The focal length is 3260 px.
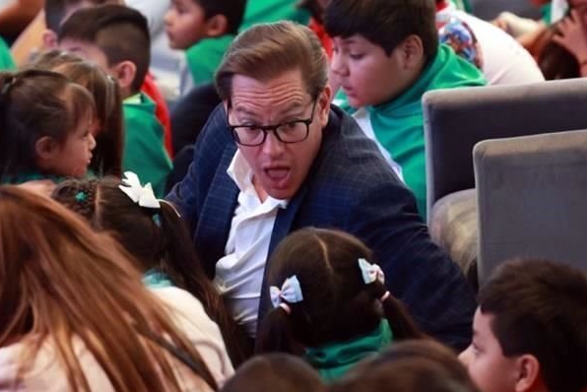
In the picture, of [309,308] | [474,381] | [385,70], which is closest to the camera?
[474,381]

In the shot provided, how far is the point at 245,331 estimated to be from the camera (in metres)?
5.76

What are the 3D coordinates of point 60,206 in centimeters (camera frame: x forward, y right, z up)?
(445, -32, -1)

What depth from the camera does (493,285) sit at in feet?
14.4

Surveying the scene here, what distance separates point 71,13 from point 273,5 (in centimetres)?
162

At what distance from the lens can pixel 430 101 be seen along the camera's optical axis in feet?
21.9

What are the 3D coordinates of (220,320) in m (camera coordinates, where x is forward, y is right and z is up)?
(5.61, -0.13, -0.21)

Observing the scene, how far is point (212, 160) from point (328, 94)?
0.50 metres

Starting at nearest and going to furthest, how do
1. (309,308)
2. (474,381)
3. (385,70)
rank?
(474,381) < (309,308) < (385,70)

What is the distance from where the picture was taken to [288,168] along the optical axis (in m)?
5.56

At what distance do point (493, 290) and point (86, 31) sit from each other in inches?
138

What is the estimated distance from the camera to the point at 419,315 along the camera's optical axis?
5.58 meters

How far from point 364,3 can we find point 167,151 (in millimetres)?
1691

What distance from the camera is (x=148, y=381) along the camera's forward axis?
4.14 meters

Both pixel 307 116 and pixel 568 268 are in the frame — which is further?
pixel 307 116

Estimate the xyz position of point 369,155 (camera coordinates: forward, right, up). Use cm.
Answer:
(567, 13, 7)

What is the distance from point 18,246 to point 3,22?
6.67m

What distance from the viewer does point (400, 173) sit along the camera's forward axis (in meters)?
6.99

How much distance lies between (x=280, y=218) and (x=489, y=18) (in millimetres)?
5357

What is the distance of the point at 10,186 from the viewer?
175 inches

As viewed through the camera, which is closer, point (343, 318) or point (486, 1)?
point (343, 318)

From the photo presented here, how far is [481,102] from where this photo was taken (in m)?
6.87
